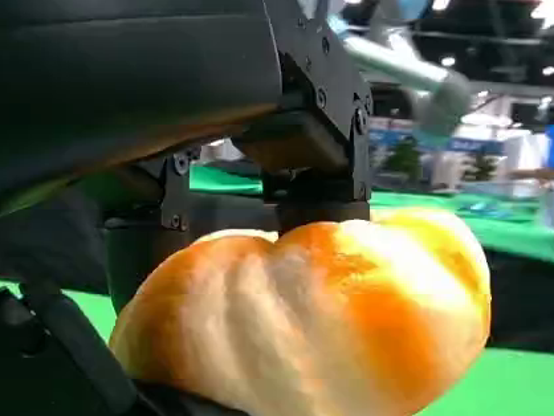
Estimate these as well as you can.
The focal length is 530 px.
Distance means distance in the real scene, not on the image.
- straight-line distance point [440, 135] to point [475, 66]: 3.88 m
- range to point [506, 96]: 4.94 m
- point [475, 66] depth from viewpoint: 4.96 m
- point [548, 76]-point [440, 135] closer to camera: point [440, 135]
